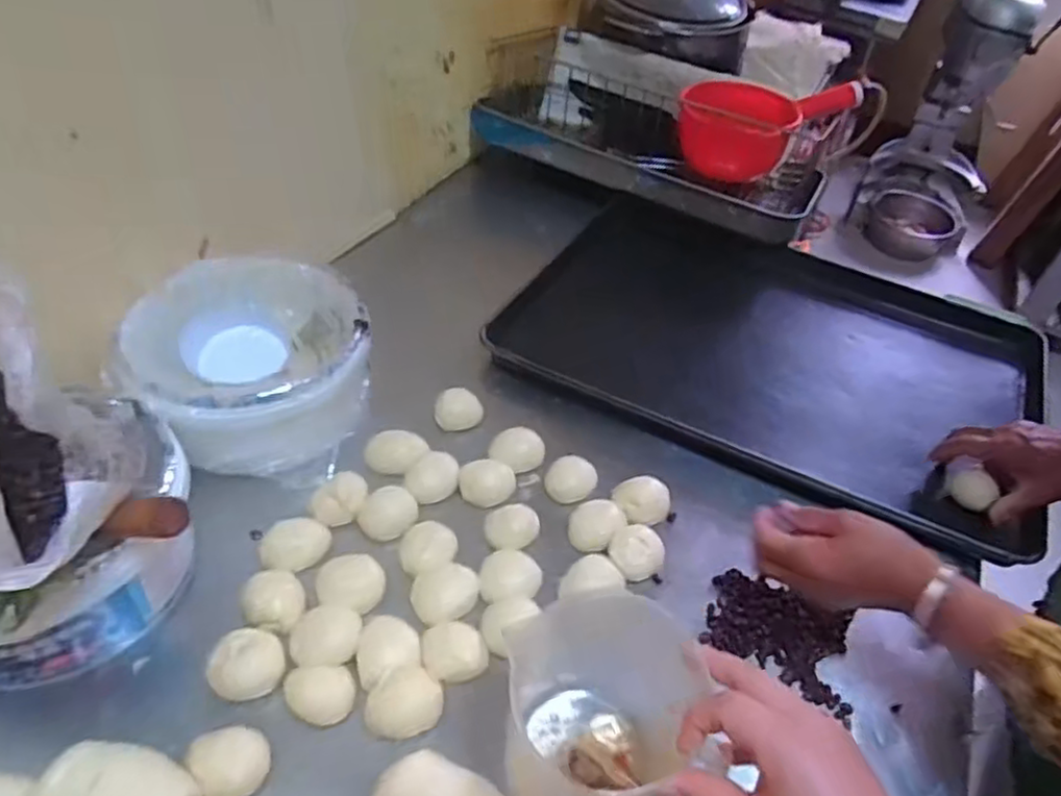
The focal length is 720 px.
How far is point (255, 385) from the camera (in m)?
0.62
